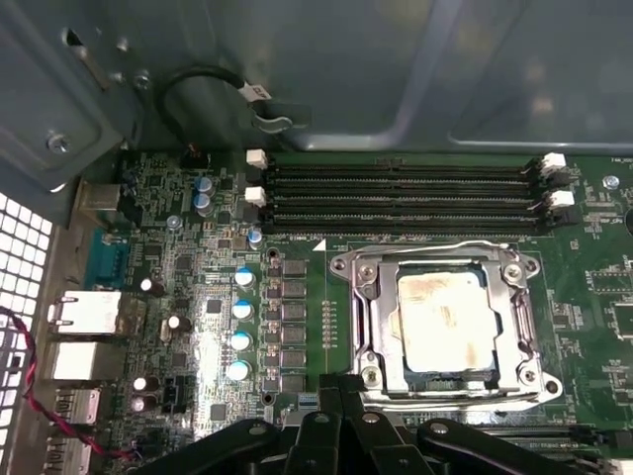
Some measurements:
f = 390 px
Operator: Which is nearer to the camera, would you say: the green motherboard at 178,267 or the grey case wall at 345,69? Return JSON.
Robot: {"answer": "grey case wall"}
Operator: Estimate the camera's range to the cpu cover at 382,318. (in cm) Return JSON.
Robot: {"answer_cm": 17.8}
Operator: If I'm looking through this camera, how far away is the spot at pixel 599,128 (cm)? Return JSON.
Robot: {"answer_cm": 19.4}
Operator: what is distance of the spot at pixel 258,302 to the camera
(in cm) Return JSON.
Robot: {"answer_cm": 18.6}
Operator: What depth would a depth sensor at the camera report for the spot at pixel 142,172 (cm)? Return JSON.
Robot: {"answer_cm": 20.7}
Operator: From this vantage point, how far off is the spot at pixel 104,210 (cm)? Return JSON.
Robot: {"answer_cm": 17.3}
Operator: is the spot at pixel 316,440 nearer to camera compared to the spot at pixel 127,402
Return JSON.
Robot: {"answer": true}
